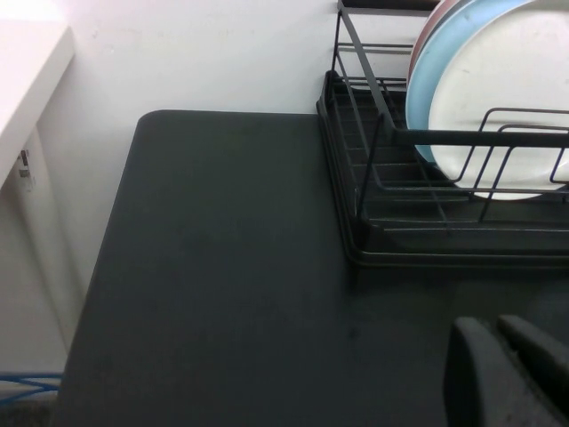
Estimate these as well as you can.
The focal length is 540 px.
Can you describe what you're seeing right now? I see a dark tabletop against a white wall, with a black wire dish rack holding a few plates at the upper right and part of my gripper at the lower right.
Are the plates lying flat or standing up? The plates are standing up on their edges.
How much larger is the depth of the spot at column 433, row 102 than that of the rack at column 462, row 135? 95 millimetres.
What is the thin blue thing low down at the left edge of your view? It looks like a blue cable or cord.
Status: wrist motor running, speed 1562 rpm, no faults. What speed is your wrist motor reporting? 1562 rpm
